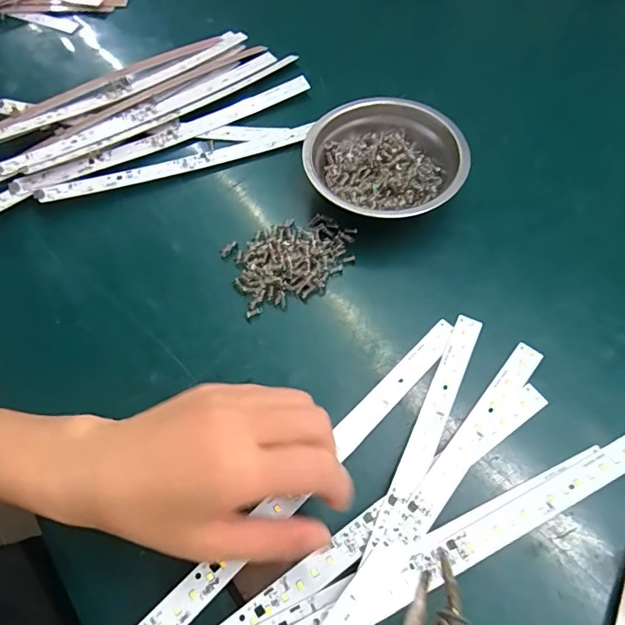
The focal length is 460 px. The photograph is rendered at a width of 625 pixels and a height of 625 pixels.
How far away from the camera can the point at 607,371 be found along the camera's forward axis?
315mm

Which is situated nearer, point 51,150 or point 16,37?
point 51,150

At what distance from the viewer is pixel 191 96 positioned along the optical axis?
0.462 m

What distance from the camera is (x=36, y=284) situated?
0.372 metres

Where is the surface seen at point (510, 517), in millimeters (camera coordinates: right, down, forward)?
(115, 120, 270)

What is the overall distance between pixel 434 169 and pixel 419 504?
263mm

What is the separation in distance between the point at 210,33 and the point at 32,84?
202 millimetres

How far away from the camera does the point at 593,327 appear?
13.02 inches

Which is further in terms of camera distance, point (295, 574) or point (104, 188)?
point (104, 188)

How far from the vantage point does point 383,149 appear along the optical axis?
392 mm

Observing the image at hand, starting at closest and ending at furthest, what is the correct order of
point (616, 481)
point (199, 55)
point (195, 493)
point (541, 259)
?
point (195, 493), point (616, 481), point (541, 259), point (199, 55)

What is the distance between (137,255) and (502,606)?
344 mm

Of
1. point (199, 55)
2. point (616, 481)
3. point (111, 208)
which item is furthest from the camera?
point (199, 55)

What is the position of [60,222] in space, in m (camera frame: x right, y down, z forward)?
(-0.216, -0.077, 0.396)

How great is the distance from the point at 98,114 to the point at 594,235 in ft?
1.510

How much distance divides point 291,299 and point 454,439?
0.498 feet

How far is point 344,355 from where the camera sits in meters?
0.327

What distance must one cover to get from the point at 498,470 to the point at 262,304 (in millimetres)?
196

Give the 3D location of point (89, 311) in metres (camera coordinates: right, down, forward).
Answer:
(-0.173, -0.001, 0.358)

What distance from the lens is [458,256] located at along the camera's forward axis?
0.359 metres

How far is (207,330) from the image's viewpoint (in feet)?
1.133

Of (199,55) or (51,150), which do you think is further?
(199,55)

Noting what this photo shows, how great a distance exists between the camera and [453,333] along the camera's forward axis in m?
0.332
